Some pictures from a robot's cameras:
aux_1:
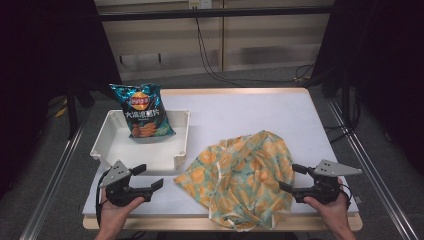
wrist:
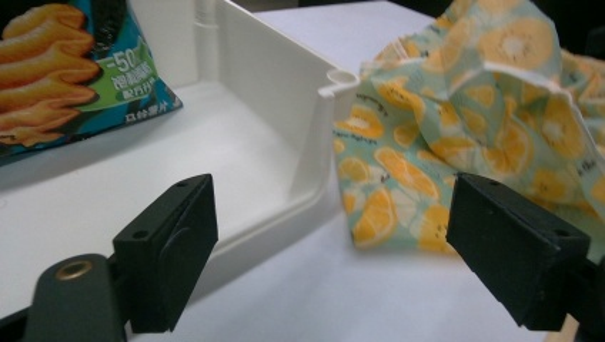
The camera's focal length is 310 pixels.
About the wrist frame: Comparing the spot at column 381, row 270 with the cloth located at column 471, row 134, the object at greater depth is the cloth located at column 471, row 134.
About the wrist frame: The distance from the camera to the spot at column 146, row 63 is 21.6 cm.
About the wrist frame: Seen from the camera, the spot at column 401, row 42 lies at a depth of 31.0 cm.
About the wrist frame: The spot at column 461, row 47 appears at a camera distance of 23.8 cm.
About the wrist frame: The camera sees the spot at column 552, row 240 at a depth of 6.4 cm.
